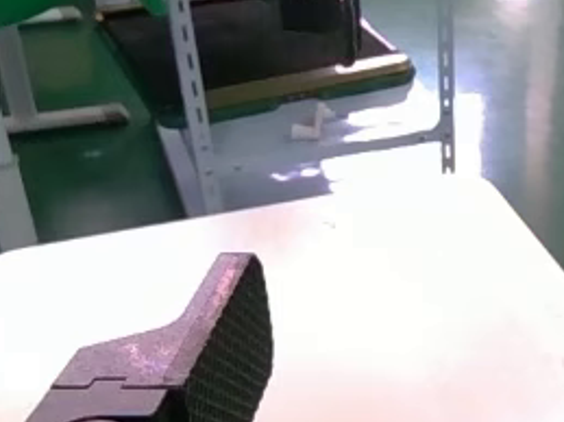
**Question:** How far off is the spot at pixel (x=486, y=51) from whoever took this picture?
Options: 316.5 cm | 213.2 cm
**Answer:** 316.5 cm

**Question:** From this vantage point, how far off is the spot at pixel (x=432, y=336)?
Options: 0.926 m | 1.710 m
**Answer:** 0.926 m

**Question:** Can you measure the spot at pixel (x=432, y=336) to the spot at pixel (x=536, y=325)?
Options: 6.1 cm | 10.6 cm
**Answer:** 10.6 cm

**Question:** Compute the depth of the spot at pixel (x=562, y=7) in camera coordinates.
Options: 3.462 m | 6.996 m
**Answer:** 3.462 m

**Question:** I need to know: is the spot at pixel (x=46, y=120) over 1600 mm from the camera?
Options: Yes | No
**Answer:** Yes

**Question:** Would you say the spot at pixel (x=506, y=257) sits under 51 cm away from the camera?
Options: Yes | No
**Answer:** No

